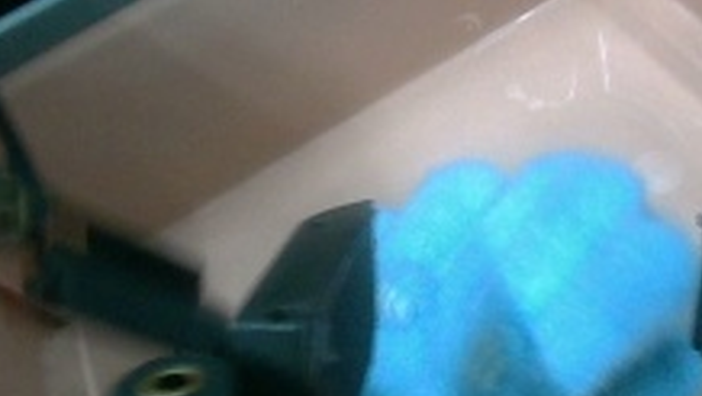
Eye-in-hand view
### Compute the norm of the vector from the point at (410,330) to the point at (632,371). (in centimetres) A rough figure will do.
4 centimetres

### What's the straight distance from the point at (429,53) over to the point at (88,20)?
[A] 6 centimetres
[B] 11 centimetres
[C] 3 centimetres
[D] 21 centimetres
B

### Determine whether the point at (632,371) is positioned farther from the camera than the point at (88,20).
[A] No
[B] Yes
A

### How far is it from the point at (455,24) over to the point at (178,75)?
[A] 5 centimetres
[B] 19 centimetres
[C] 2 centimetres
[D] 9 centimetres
D

